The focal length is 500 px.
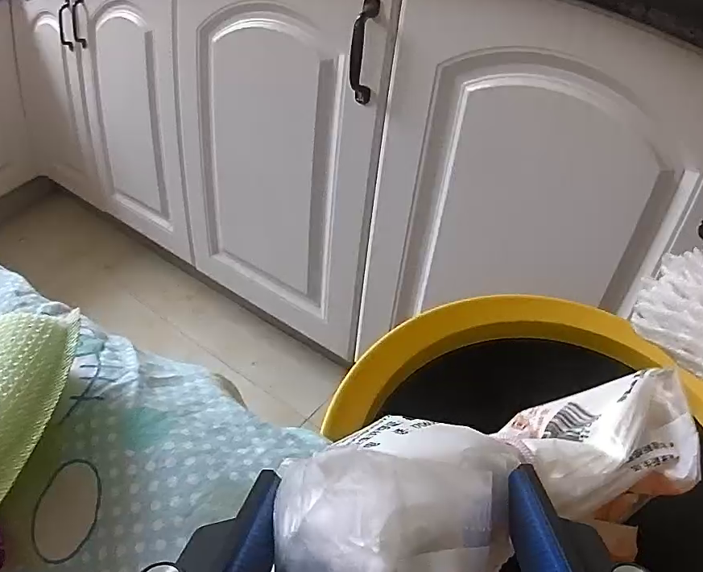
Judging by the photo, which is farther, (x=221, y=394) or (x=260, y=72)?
(x=260, y=72)

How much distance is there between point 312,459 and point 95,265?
3.892 feet

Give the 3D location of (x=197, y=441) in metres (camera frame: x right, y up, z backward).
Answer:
(-0.052, -0.050, -0.154)

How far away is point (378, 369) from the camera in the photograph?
252mm

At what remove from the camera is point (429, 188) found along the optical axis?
55.3cm

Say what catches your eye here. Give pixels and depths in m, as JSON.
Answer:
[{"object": "yellow-rimmed bin", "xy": [392, 351], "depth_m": 0.261}, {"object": "light blue patterned cloth", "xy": [136, 441], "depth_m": 0.149}, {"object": "crumpled white plastic bag", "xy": [392, 544], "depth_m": 0.090}]

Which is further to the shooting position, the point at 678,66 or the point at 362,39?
the point at 362,39

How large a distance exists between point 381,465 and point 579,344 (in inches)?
9.43

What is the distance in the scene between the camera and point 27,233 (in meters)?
1.214

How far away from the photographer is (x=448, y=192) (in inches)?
21.29

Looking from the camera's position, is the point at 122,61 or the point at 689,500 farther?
the point at 122,61

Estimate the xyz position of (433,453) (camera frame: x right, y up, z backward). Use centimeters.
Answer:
(1.9, -3.8, -10.8)

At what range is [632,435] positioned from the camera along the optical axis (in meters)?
0.131

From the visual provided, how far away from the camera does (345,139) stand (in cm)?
59.2

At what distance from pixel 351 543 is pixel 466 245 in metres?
0.497

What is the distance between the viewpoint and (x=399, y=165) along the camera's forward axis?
0.564 metres

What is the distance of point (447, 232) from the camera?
568 millimetres

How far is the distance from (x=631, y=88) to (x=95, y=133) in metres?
1.044
